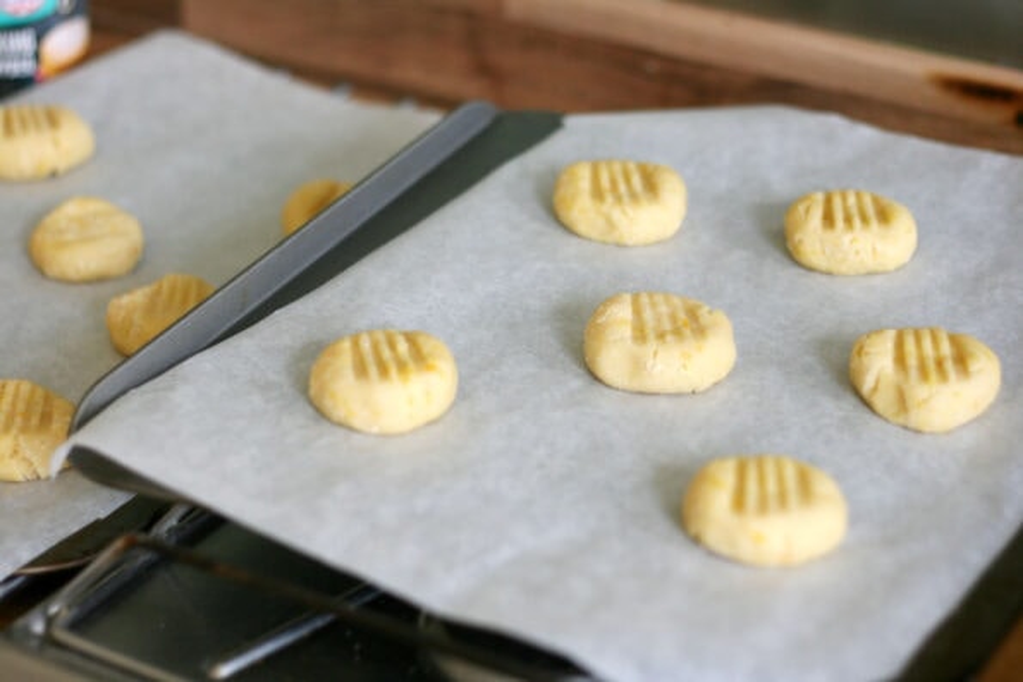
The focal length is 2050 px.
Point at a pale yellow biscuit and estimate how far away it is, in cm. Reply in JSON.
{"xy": [764, 511], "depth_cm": 55.0}
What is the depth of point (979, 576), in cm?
55.2
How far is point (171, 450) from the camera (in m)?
0.577
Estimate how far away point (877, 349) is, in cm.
61.3
